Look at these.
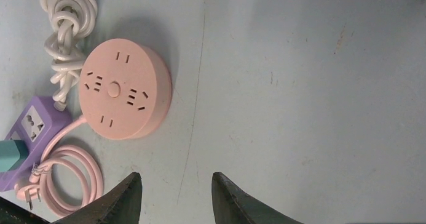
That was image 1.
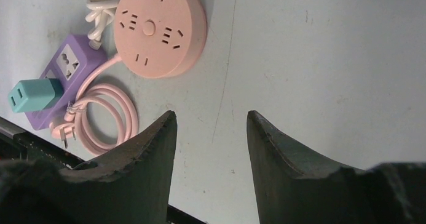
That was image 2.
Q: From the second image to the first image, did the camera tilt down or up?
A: Up.
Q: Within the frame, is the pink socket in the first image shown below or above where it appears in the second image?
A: Below.
